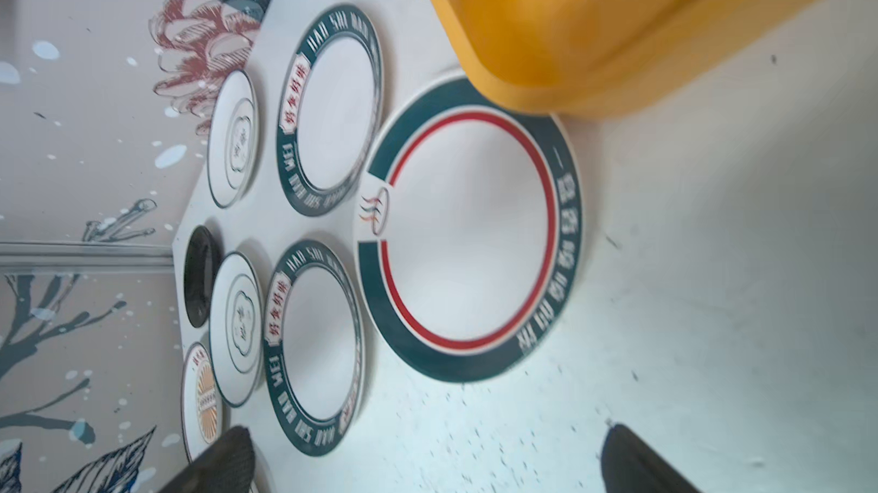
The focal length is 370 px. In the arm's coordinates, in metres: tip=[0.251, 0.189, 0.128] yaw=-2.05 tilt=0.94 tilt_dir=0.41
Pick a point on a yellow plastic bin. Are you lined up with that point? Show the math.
Yellow plastic bin: at (588, 8)
Spot straight below the gripper: (604, 358)
Error right in the picture ≈ 0.000 m
Error up in the picture ≈ 0.165 m
Picture right, in the arm's axes = (cos(yaw), sin(yaw)) = (cos(-2.05), sin(-2.05)) = (-0.461, -0.887)
Picture up, in the arm's axes = (-sin(yaw), cos(yaw)) = (0.887, -0.461)
Move = error right × picture right + error up × picture up = 0.000 × (-0.461, -0.887) + 0.165 × (0.887, -0.461) = (0.146, -0.076) m
Target = tip + move = (0.251, 0.189) + (0.146, -0.076) = (0.397, 0.113) m
Length of the move = √(0.146² + (-0.076)²) = 0.165 m
Lined up (within 0.02 m)? 0.165 ≥ 0.02, so no
